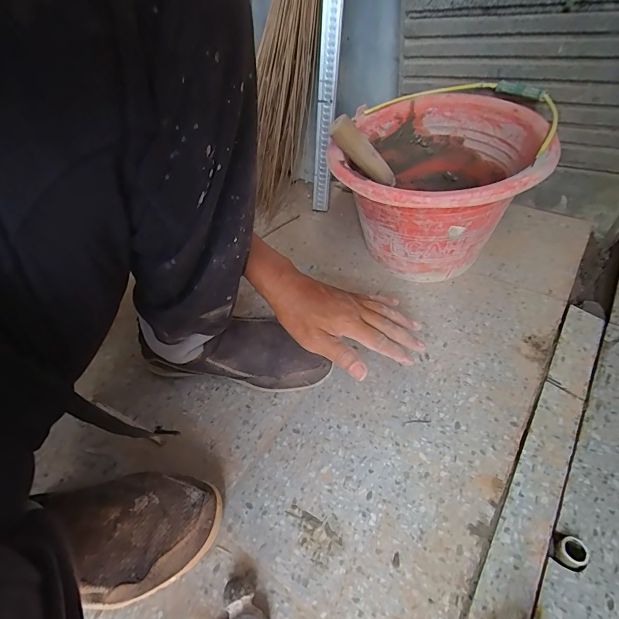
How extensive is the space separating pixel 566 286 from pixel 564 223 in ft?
0.540

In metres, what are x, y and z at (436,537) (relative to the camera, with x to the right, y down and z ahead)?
(0.126, 0.225, 0.352)

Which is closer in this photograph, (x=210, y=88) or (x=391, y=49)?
(x=210, y=88)

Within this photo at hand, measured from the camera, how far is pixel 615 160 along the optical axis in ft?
1.838

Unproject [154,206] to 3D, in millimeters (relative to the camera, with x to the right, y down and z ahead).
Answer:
(-98, -65, 225)

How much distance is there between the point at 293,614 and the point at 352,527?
89 mm

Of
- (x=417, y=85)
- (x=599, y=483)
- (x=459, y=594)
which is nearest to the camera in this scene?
(x=459, y=594)

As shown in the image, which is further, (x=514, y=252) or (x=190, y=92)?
(x=514, y=252)

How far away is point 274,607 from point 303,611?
2.7 centimetres

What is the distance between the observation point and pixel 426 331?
0.510 metres

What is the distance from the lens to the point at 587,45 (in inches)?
19.38

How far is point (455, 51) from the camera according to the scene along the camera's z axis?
1.860ft

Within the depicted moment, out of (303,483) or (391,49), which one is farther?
(391,49)

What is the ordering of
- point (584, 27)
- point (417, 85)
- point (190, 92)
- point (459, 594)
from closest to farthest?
point (190, 92)
point (459, 594)
point (584, 27)
point (417, 85)

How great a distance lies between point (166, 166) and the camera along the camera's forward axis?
210mm

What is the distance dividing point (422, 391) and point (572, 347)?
0.712 ft

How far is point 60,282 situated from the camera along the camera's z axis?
0.791 ft

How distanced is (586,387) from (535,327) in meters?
0.092

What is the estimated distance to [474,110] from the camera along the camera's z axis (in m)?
0.547

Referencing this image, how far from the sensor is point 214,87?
0.655 feet

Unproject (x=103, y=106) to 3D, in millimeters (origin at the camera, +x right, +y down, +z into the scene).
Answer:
(-97, -95, 167)

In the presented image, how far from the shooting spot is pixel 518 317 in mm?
510

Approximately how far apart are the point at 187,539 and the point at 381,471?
0.686ft
